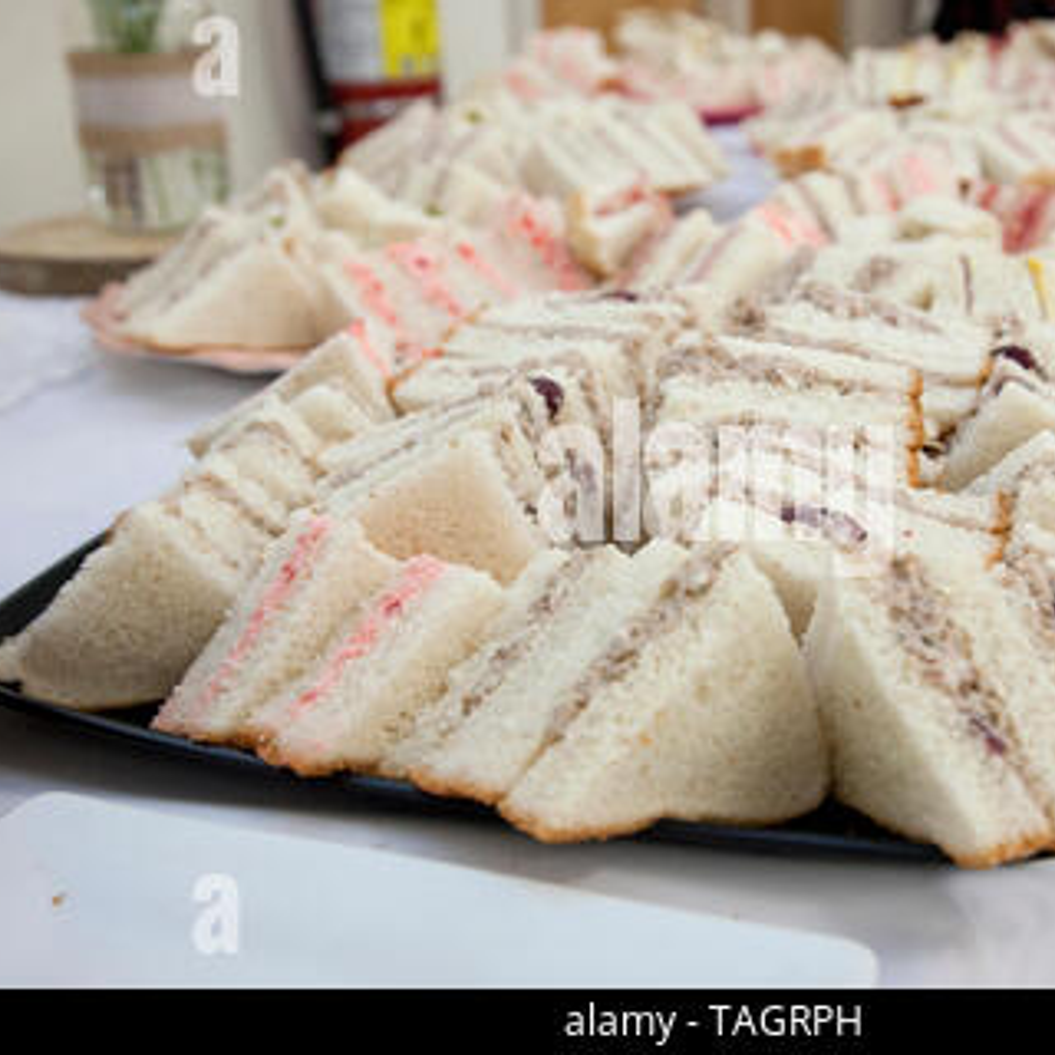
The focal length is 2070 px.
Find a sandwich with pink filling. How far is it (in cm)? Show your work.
Position in the image: (377, 670)
Edges: (271, 763), (482, 575)
Size in the image = √((482 − 271)² + (763 − 575)²) = 283 px
True size ≈ 7.4 cm
Distance from the camera = focal length × true size ÷ size in the image = 2070 × 7.4 ÷ 283 = 54.1 cm
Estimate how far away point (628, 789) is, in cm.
49.8
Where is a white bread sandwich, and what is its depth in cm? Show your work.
Position in the image: (654, 713)
Edges: (430, 789), (799, 657)
Size in the image = √((799 − 430)² + (789 − 657)²) = 392 px
True size ≈ 9.7 cm
Distance from the camera = focal length × true size ÷ size in the image = 2070 × 9.7 ÷ 392 = 51.2 cm
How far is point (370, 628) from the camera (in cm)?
55.1
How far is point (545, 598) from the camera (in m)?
0.558
